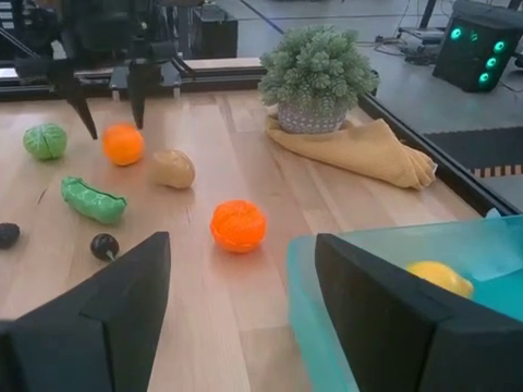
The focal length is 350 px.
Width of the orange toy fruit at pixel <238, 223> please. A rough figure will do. Approx. 5cm.
